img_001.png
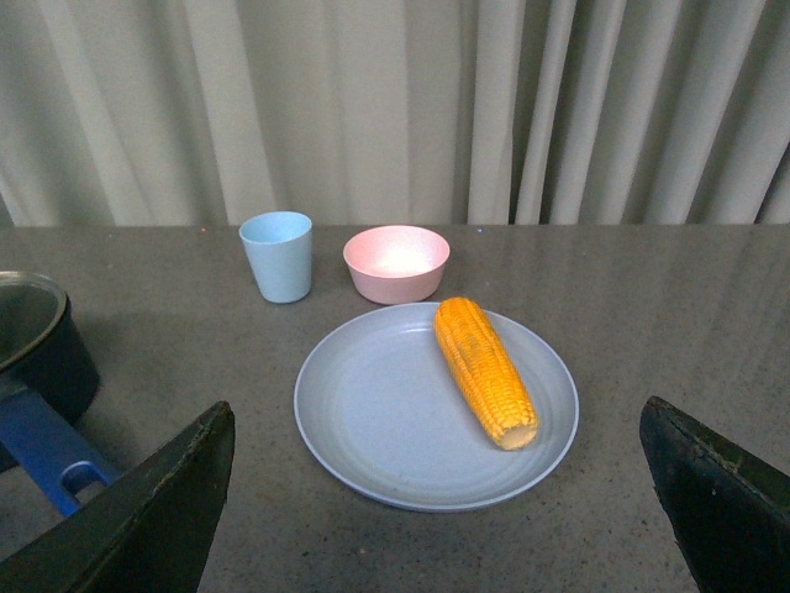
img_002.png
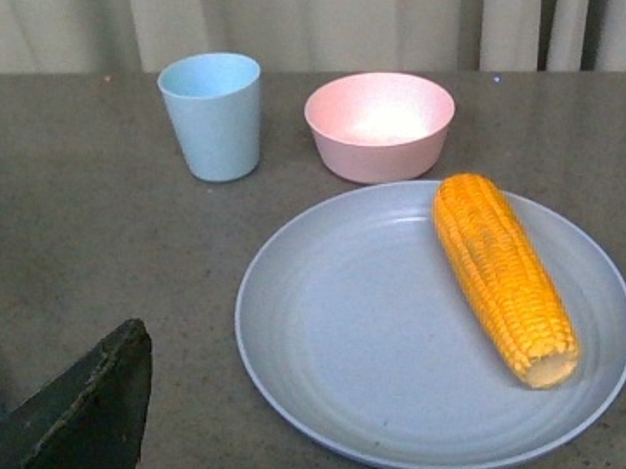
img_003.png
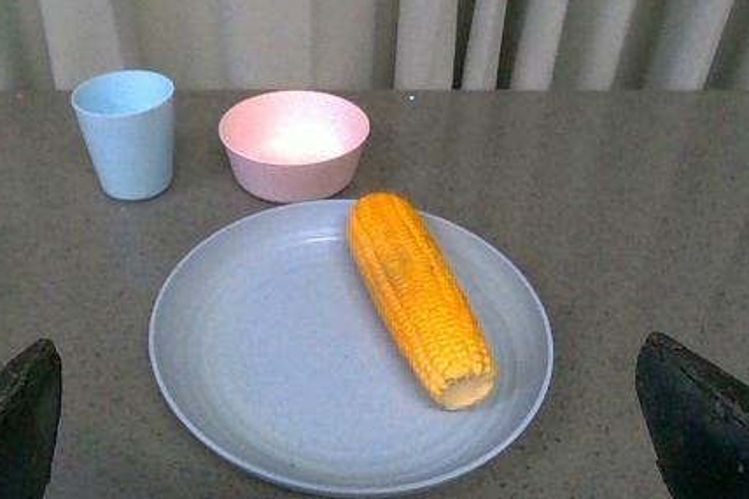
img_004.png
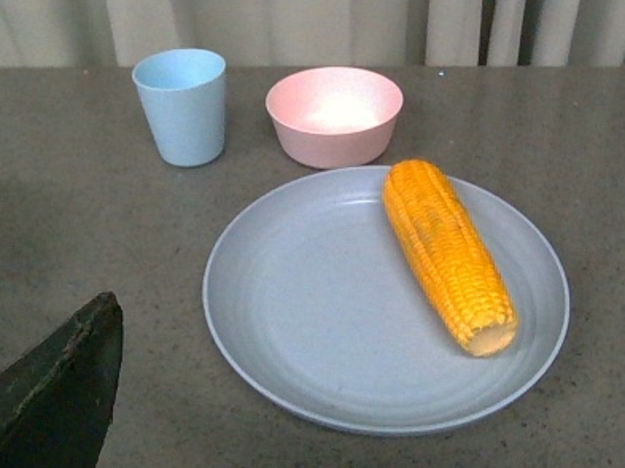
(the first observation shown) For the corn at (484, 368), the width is 5 cm.
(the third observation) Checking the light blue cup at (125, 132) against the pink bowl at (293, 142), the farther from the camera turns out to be the pink bowl.
